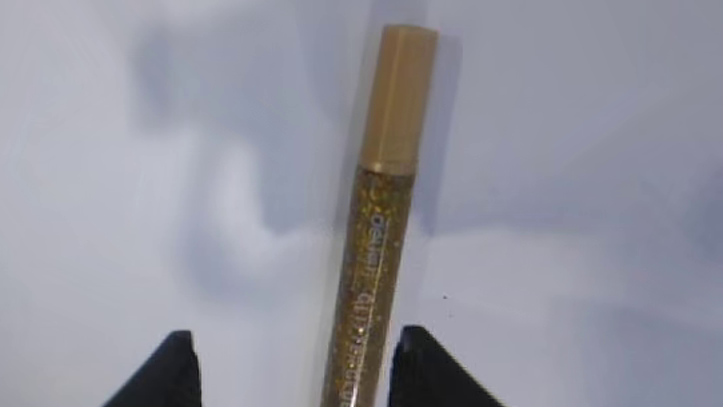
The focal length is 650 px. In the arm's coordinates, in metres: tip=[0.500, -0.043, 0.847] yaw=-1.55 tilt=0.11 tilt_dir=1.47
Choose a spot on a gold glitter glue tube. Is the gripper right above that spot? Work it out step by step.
Gold glitter glue tube: pixel (386, 168)
Where the gripper would land: (310, 223)
Error right in the picture ≈ 0.018 m
Error up in the picture ≈ 0.020 m
Picture right, in the arm's axes = (cos(yaw), sin(yaw)) = (cos(-1.55), sin(-1.55)) = (0.021, -1.000)
Picture up, in the arm's axes = (-sin(yaw), cos(yaw)) = (1.000, 0.021)
Move = error right × picture right + error up × picture up = 0.018 × (0.021, -1.000) + 0.020 × (1.000, 0.021) = (0.020, -0.018) m
New position = tip + move = (0.500, -0.043) + (0.020, -0.018) = (0.520, -0.061) m
Length of the move = √(0.020² + (-0.018)²) = 0.027 m
Lined up (within 0.02 m)? 0.027 ≥ 0.02, so no
